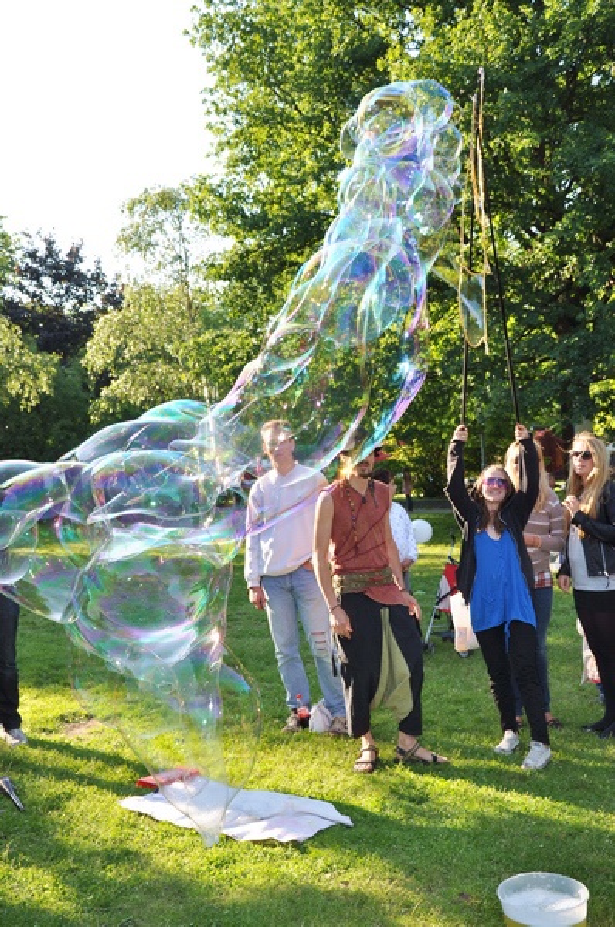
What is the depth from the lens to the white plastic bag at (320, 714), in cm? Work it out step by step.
Edges: (323, 699), (317, 733)
True span across the line of sight ≈ 21.6 cm
Span in pixels = √((323 − 317)² + (733 − 699)²) = 35 px
Focal length ≈ 910 px
Depth = focal length × true span / span in pixels = 910 × 21.6 / 35 = 561.6 cm
